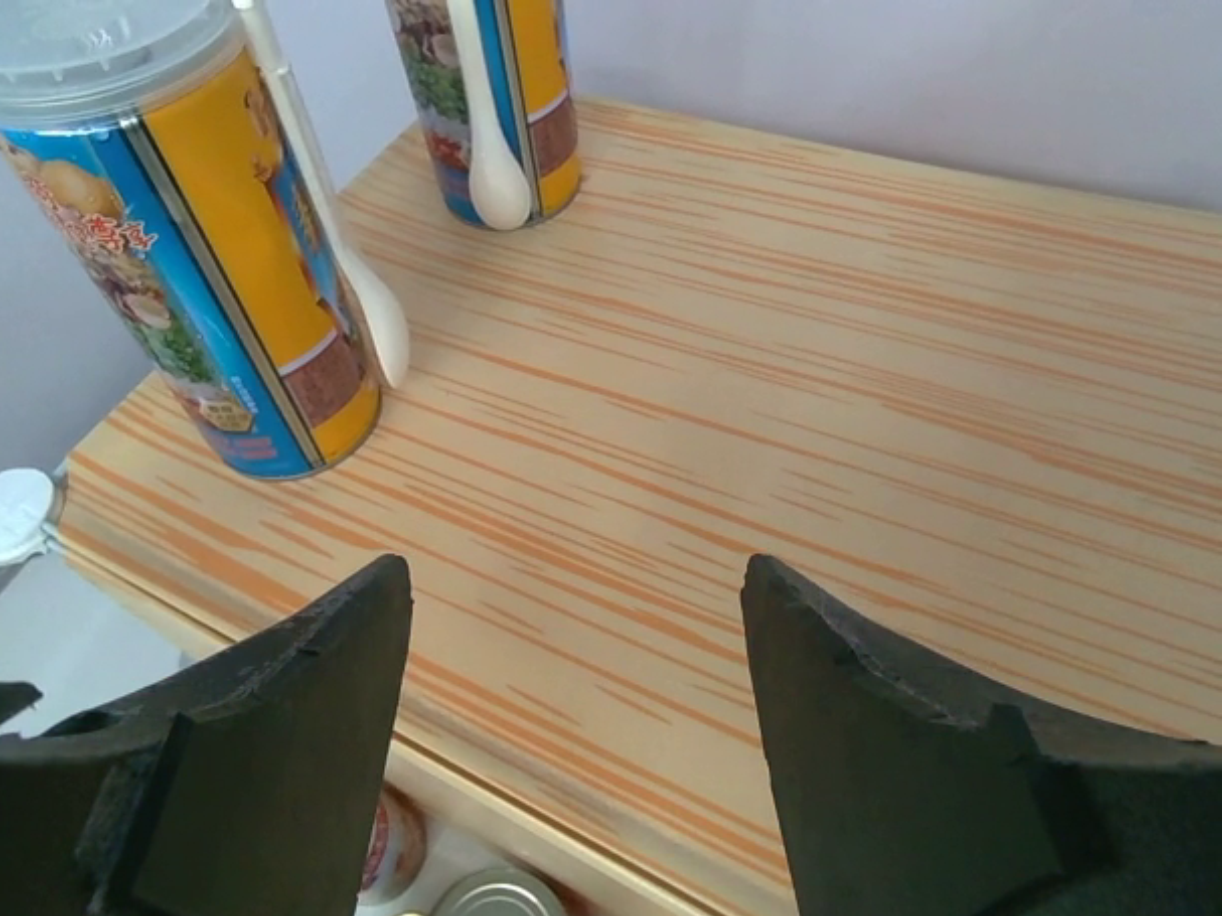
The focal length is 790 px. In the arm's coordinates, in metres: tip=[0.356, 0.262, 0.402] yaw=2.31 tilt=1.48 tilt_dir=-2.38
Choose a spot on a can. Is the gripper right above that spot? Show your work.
Can: at (127, 109)
Spot straight below the gripper: (618, 705)
Error right in the image ≈ -0.091 m
Error up in the image ≈ 0.092 m
Image right, in the arm's axes = (cos(yaw), sin(yaw)) = (cos(2.31), sin(2.31)) = (-0.674, 0.739)
Image up, in the arm's axes = (-sin(yaw), cos(yaw)) = (-0.739, -0.674)
Move = error right × image right + error up × image up = -0.091 × (-0.674, 0.739) + 0.092 × (-0.739, -0.674) = (-0.007, -0.129) m
Goal = tip + move = (0.356, 0.262) + (-0.007, -0.129) = (0.349, 0.133) m
Distance to move = √((-0.007)² + (-0.129)²) = 0.129 m
Lined up (within 0.02 m)? 0.129 ≥ 0.02, so no
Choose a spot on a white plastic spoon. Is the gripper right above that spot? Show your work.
White plastic spoon: at (500, 186)
Spot straight below the gripper: (618, 705)
Error right in the image ≈ -0.039 m
Error up in the image ≈ 0.201 m
Image right, in the arm's axes = (cos(yaw), sin(yaw)) = (cos(2.31), sin(2.31)) = (-0.674, 0.739)
Image up, in the arm's axes = (-sin(yaw), cos(yaw)) = (-0.739, -0.674)
Move = error right × image right + error up × image up = -0.039 × (-0.674, 0.739) + 0.201 × (-0.739, -0.674) = (-0.122, -0.164) m
Goal = tip + move = (0.356, 0.262) + (-0.122, -0.164) = (0.234, 0.098) m
Distance to move = √((-0.122)² + (-0.164)²) = 0.204 m
Lined up (within 0.02 m)? 0.204 ≥ 0.02, so no
